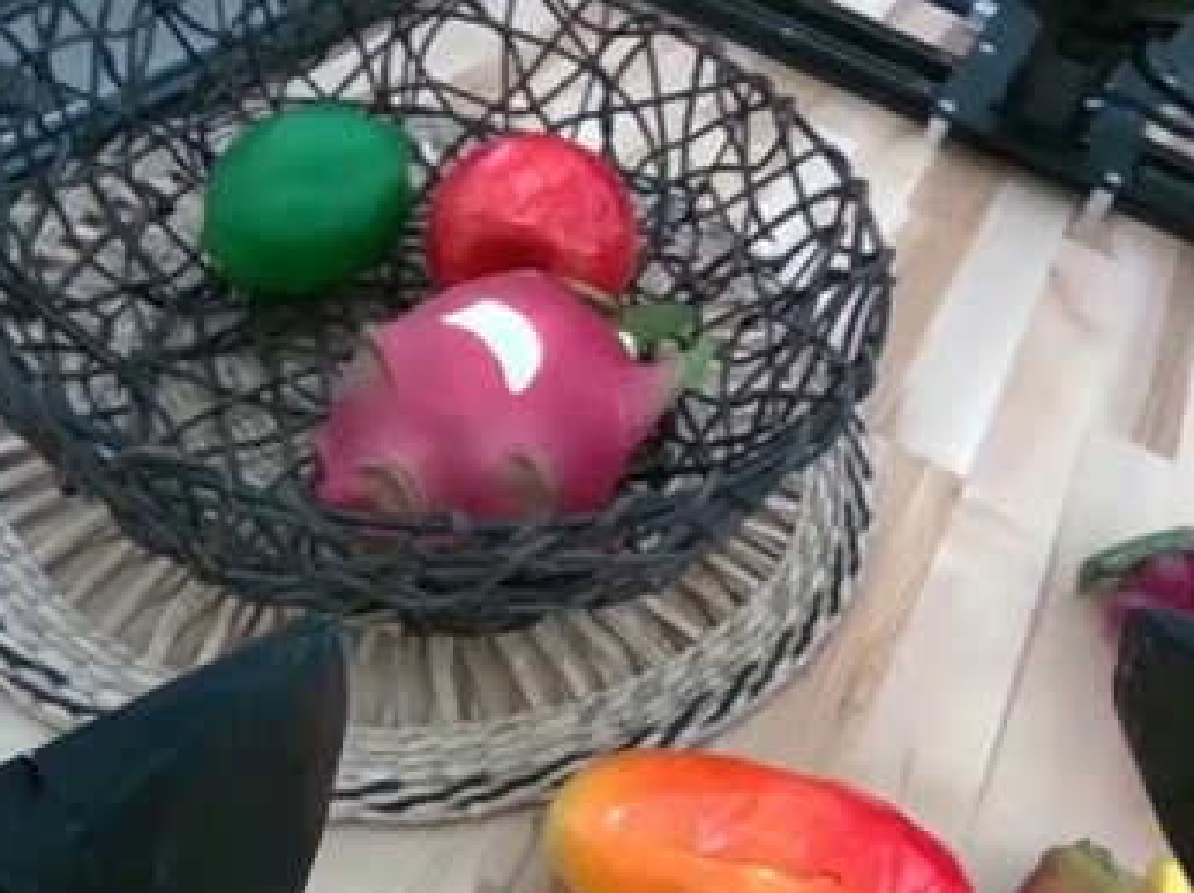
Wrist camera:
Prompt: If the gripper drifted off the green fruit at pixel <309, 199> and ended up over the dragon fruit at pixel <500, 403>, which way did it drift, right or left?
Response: Right

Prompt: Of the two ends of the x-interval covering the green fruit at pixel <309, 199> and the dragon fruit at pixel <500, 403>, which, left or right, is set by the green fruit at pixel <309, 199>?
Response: Left

